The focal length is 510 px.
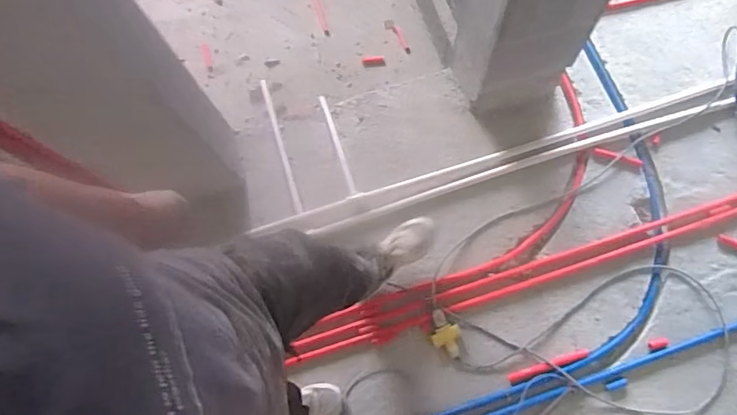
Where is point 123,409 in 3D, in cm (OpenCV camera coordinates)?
(-11.9, 9.8, 26.3)

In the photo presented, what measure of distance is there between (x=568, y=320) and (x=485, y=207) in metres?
0.410

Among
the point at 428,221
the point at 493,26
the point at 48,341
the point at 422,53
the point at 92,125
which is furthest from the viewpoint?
the point at 422,53

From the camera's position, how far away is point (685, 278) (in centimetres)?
148.3

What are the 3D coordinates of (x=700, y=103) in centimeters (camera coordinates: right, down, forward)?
(111.2, -34.6, 161.3)

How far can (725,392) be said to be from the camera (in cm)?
143.6

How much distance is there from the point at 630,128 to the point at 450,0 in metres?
0.787

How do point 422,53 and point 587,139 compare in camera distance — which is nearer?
point 587,139

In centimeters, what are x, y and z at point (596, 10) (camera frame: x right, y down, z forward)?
(57.9, -49.8, 121.9)

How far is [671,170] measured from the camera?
5.153 feet

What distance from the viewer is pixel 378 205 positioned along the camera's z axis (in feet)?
5.241

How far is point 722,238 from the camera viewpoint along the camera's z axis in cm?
150.4

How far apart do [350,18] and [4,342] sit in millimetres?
2152

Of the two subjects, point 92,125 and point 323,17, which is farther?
point 323,17

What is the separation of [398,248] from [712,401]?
38.12 inches

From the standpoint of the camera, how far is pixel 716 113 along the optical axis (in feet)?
5.254

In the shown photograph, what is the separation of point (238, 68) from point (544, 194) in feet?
4.531

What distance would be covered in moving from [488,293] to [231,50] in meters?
1.511

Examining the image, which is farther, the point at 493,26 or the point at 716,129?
the point at 716,129

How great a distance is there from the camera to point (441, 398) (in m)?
1.453

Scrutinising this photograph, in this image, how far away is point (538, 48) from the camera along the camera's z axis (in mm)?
1302

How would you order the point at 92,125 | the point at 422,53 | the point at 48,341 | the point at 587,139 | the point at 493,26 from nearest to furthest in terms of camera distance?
1. the point at 48,341
2. the point at 92,125
3. the point at 493,26
4. the point at 587,139
5. the point at 422,53

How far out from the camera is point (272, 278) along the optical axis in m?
0.761
